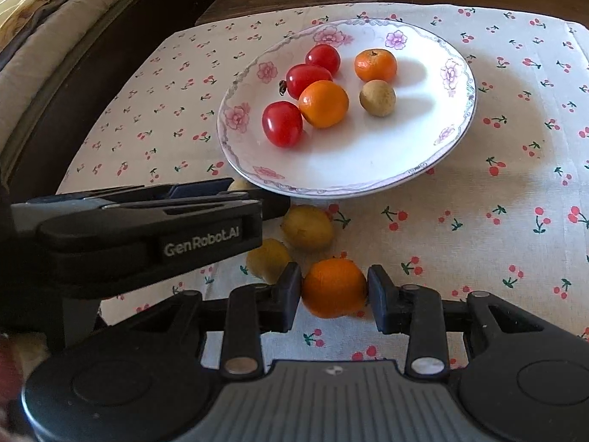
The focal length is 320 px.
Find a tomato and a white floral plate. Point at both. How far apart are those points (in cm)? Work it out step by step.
Tomato: pixel (282, 119), depth ≈ 21.2 cm
White floral plate: pixel (365, 154), depth ≈ 21.0 cm
Offset in the image plane ≈ 6.1 cm
Depth offset = 21.2 − 21.0 = 0.2 cm
Straight-line distance = √(offset in the image plane² + depth offset²) = √(6.1² + 0.2²) = 6.1 cm
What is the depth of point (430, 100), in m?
0.218
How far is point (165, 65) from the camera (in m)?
0.348
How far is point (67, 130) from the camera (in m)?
0.305
